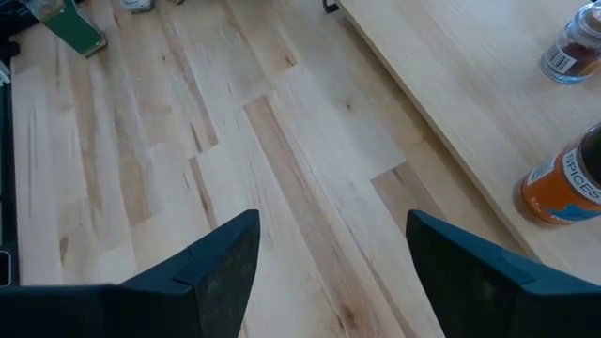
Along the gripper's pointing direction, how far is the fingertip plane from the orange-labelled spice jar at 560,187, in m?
approximately 0.076 meters

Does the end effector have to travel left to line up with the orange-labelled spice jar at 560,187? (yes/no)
no

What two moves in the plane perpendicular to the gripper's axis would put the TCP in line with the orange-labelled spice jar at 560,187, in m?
right 0.147 meters, down 0.020 meters

